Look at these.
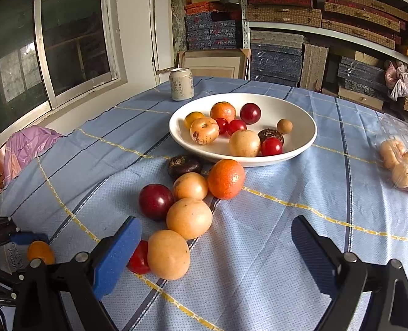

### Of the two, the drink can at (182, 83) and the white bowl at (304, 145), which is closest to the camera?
the white bowl

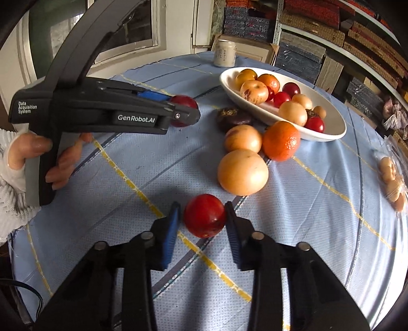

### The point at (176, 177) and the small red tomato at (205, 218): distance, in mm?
61 millimetres

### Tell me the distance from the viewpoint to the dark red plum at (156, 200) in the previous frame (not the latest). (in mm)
193 millimetres

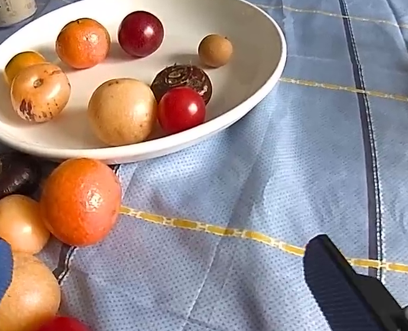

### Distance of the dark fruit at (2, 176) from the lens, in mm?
202 millimetres

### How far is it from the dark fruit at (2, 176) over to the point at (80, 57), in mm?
131 millimetres

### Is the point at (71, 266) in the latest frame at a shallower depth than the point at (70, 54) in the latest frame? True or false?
true

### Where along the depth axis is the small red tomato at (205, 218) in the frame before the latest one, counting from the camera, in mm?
103 millimetres

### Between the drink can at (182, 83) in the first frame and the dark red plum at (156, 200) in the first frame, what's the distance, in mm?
387 millimetres

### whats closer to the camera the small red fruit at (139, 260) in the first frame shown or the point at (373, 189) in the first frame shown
the small red fruit at (139, 260) in the first frame shown

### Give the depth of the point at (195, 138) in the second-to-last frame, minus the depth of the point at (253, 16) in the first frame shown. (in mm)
-817 millimetres

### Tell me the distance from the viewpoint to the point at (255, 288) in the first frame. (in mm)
135 millimetres

